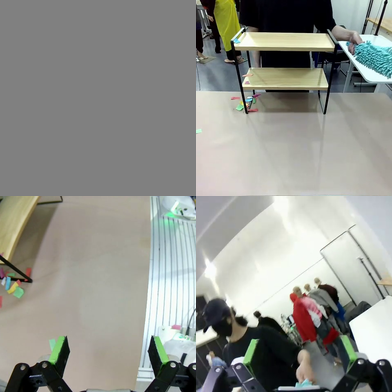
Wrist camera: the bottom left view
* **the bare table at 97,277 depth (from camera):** 18.9 inches
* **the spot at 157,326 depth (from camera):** 22.3 inches
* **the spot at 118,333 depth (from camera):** 17.1 inches
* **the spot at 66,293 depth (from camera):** 18.7 inches
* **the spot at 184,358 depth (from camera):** 13.4 inches
